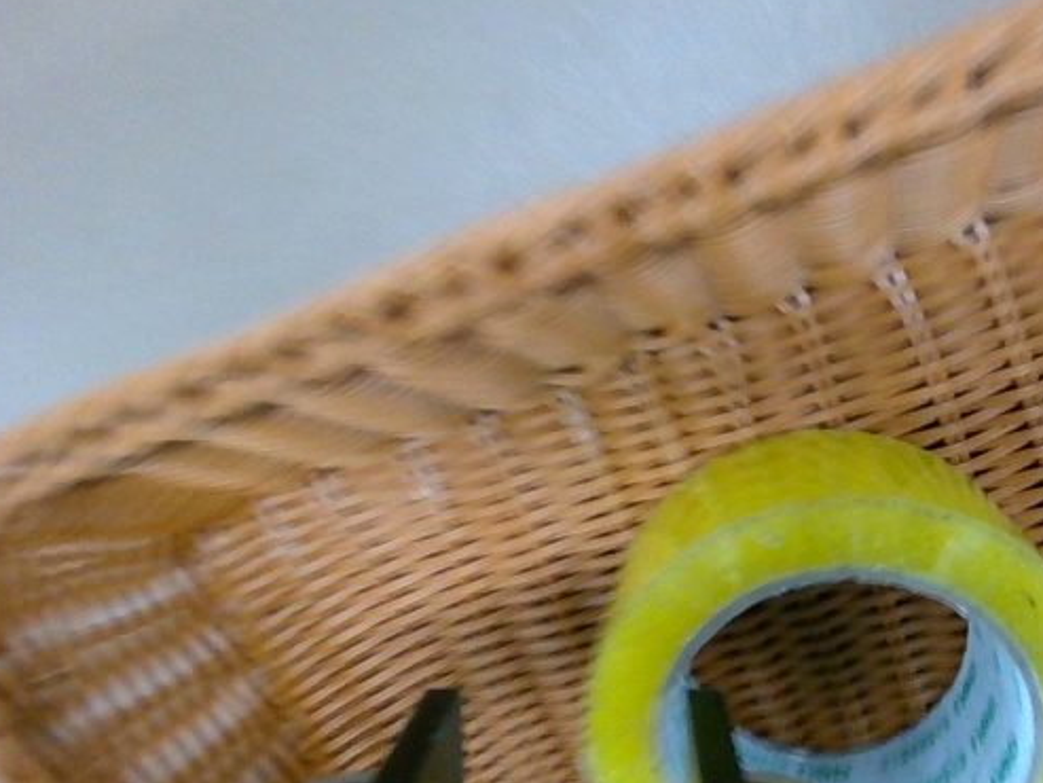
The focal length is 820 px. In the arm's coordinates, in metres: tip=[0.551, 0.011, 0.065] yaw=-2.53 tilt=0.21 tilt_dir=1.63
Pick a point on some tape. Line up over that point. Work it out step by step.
Tape: pixel (1018, 754)
Going straight down, the gripper lands at: (578, 704)
Offset right in the image ≈ 0.093 m
Offset up in the image ≈ -0.013 m
Image right, in the arm's axes = (cos(yaw), sin(yaw)) = (cos(-2.53), sin(-2.53)) = (-0.819, -0.574)
Image up, in the arm's axes = (-sin(yaw), cos(yaw)) = (0.574, -0.819)
Move = offset right × image right + offset up × image up = 0.093 × (-0.819, -0.574) + (-0.013) × (0.574, -0.819) = (-0.084, -0.043) m
New position = tip + move = (0.551, 0.011) + (-0.084, -0.043) = (0.467, -0.032) m
Length of the move = √((-0.084)² + (-0.043)²) = 0.094 m
Lined up already (within 0.02 m)? 0.094 ≥ 0.02, so no
